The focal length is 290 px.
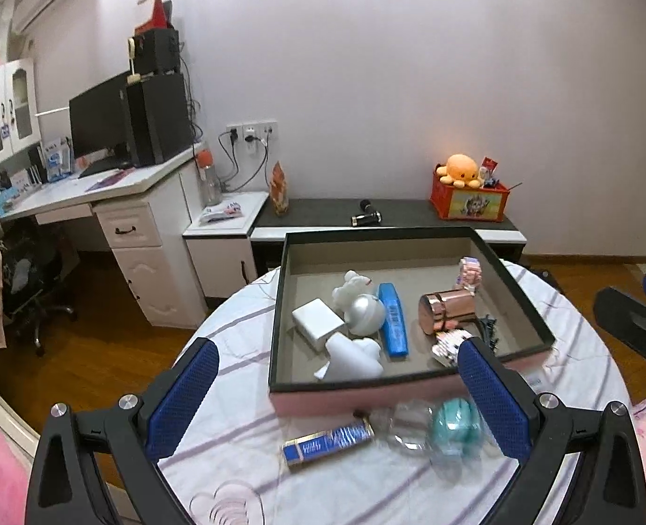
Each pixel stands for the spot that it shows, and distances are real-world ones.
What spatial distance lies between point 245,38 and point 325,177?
773 mm

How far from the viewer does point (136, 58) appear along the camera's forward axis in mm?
745

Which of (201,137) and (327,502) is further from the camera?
(201,137)

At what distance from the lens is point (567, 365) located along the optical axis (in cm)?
23.8

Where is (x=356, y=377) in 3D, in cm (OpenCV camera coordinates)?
(2.7, 9.7, 22.9)

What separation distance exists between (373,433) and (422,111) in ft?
4.21

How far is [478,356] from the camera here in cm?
8.8

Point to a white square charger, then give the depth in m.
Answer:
[317, 323], 0.304 m

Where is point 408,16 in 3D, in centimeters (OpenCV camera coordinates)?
(35.2, -104.6, 85.6)

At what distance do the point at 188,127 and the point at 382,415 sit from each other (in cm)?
134.5

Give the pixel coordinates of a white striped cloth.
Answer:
[343, 501]

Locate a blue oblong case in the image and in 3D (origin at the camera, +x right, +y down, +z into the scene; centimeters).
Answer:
(393, 318), at (7.8, 6.3, 31.2)

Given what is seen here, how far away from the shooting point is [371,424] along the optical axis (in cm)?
22.5

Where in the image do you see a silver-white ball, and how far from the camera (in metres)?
(366, 314), 0.292 metres

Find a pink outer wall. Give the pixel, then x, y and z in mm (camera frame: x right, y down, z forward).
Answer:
[366,395], at (35, 111, 220)

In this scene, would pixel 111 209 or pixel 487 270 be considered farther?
pixel 111 209

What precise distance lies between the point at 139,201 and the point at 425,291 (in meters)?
0.95

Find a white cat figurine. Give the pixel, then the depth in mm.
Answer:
(352, 287), 313 mm

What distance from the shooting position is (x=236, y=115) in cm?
117.2

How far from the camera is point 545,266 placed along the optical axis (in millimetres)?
1485

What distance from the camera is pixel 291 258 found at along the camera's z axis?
1.336 feet

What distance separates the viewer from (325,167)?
1.30 metres

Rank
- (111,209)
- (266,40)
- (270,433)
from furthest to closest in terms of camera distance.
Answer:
(266,40) → (111,209) → (270,433)
